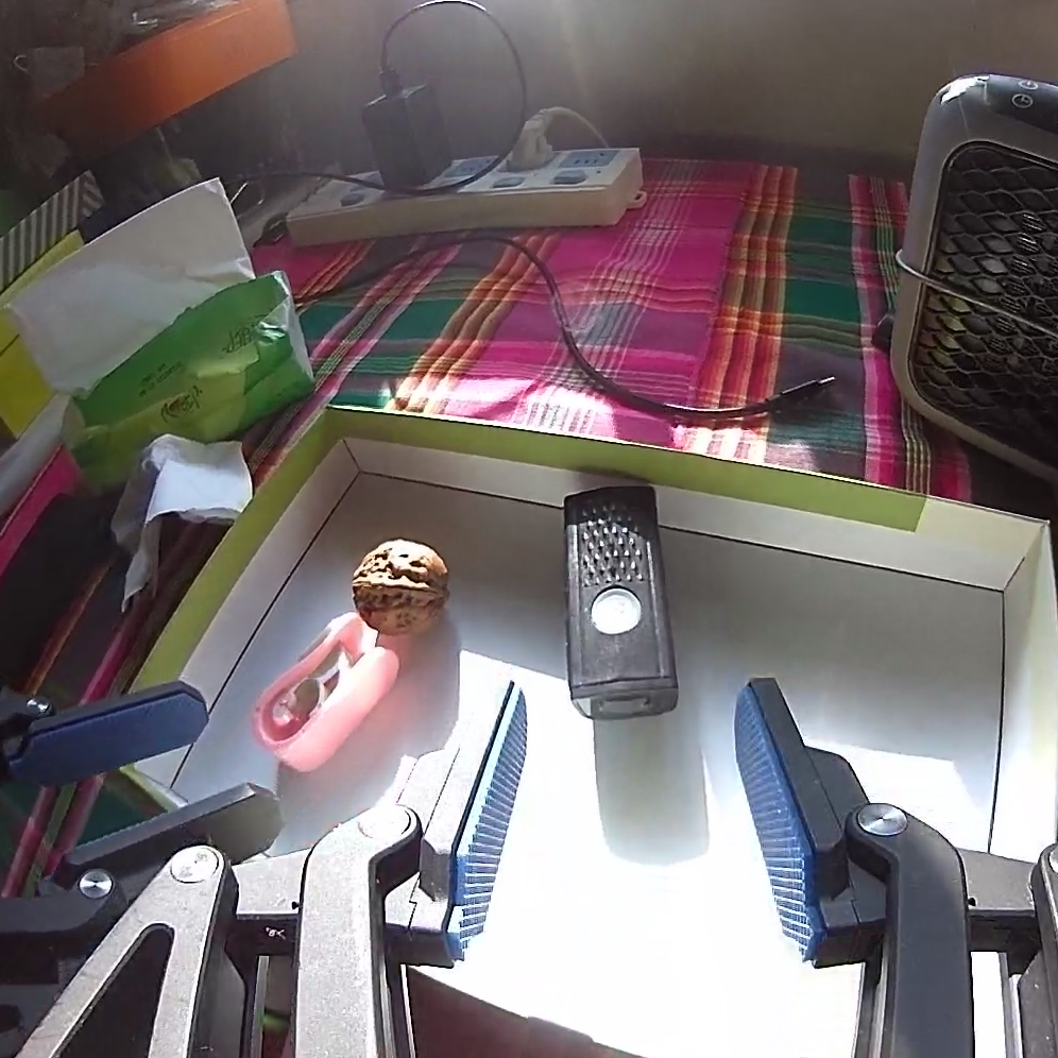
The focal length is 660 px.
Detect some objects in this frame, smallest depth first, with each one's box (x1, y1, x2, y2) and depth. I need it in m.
black rectangular device: [564, 485, 679, 720], 0.160 m
pink plastic clip: [253, 613, 399, 772], 0.166 m
white plastic bag: [7, 180, 254, 395], 0.218 m
green tissue pack: [64, 272, 314, 489], 0.252 m
white power strip: [288, 149, 643, 245], 0.340 m
black power adapter: [361, 69, 454, 189], 0.356 m

